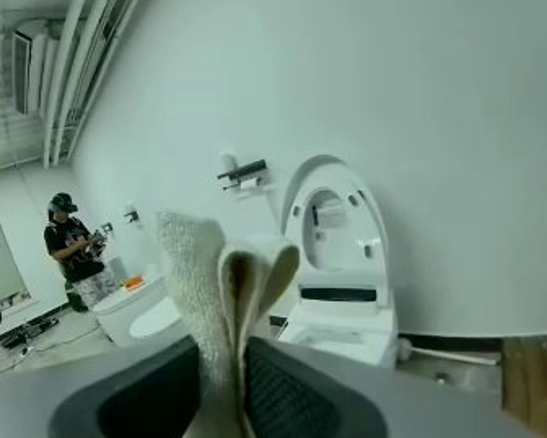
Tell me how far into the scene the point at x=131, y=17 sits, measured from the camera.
139.3 centimeters
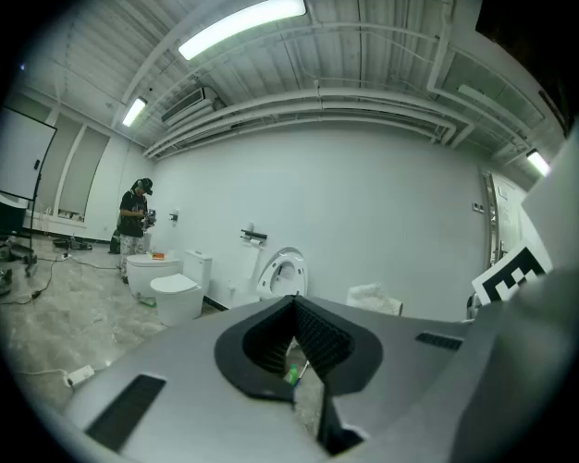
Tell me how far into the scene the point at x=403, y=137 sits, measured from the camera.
117.9 centimeters
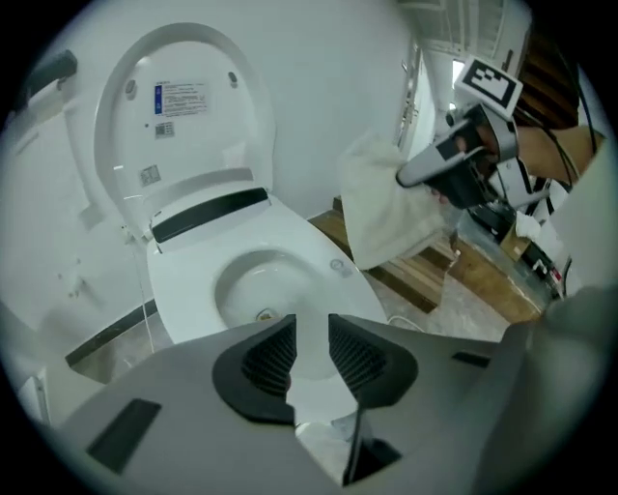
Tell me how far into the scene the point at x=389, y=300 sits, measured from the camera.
73.1 centimeters
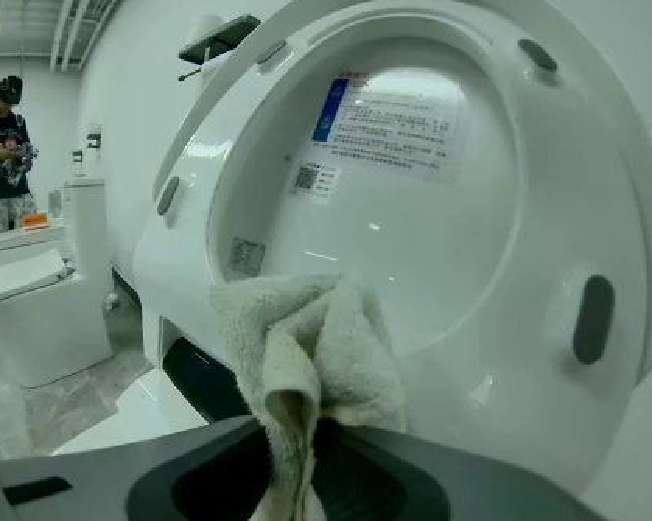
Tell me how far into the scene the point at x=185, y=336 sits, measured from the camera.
22.7 centimeters
